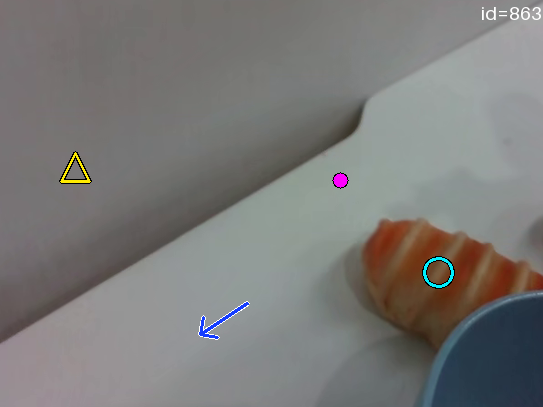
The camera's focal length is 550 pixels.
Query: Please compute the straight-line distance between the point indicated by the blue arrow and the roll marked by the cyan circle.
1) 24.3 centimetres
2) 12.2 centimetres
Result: 2)
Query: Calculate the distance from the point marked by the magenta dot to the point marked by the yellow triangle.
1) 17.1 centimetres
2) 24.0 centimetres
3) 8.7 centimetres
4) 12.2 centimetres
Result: 1)
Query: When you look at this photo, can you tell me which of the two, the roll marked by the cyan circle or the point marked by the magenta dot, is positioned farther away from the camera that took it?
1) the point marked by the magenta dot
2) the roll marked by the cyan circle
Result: 1)
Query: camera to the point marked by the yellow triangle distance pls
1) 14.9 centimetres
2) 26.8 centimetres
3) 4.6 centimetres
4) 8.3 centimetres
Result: 2)
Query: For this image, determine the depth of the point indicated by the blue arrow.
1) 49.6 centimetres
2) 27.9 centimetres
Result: 2)
